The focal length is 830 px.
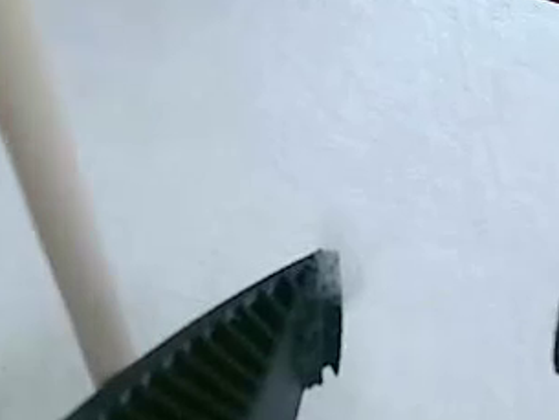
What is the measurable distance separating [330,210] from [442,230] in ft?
0.090

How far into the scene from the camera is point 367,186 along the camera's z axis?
19.9cm

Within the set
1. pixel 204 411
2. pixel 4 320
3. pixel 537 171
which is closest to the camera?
pixel 204 411

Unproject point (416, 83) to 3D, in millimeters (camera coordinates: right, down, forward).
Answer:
(38, -35, 228)

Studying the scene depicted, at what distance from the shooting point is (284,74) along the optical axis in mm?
218

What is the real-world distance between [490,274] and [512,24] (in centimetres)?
10.3

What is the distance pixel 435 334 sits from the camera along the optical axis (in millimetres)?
178

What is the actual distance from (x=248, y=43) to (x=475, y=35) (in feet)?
0.246

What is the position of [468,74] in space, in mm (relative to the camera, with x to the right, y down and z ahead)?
(55, -39, 237)

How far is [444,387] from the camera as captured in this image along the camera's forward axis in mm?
170

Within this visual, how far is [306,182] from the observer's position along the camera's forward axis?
0.642 feet

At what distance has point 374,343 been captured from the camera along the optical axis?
173mm

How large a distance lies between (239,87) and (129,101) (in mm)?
28

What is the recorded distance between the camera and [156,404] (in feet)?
0.326

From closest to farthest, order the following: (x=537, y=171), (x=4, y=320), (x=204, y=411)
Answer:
(x=204, y=411) < (x=4, y=320) < (x=537, y=171)

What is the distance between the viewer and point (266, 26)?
22.8 centimetres

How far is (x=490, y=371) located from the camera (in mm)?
175

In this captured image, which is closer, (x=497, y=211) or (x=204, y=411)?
(x=204, y=411)

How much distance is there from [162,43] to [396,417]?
110mm

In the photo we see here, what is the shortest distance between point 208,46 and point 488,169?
0.263 ft

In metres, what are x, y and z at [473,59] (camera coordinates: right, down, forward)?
(0.058, -0.045, 0.242)

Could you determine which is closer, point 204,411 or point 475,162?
point 204,411

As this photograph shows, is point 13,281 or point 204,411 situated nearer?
point 204,411
